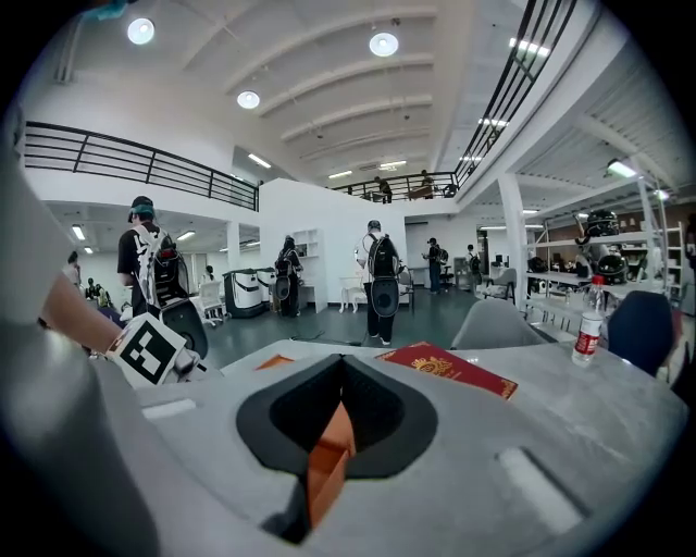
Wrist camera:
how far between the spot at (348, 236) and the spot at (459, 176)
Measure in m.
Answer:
4.26 meters
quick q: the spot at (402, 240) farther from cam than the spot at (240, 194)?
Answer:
Nope
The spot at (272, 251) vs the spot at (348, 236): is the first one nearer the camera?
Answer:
Nope
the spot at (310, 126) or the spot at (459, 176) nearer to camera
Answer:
The spot at (459, 176)
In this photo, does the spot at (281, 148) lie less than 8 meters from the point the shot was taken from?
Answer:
Yep
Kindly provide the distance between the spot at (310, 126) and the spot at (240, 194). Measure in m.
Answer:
3.66 meters
